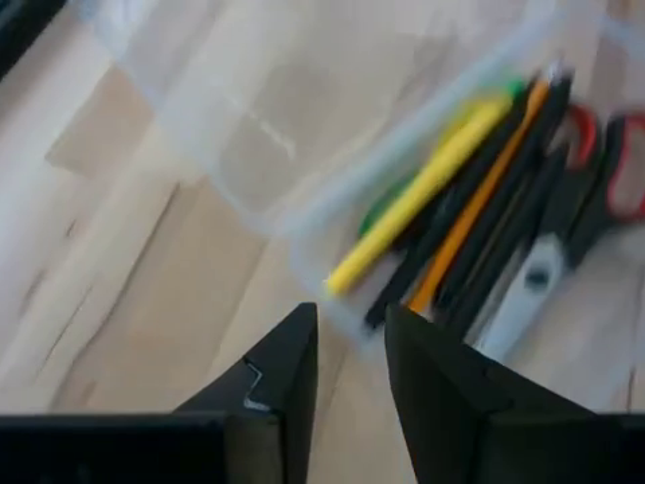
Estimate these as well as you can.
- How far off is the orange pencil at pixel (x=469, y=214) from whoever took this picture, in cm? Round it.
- 21 cm
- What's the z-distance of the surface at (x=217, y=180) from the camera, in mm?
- 231 mm
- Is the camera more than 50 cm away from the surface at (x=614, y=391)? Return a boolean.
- false
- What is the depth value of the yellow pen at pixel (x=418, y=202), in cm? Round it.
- 21 cm
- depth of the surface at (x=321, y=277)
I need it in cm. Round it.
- 21 cm
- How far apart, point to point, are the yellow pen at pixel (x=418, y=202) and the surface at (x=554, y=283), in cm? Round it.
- 7 cm
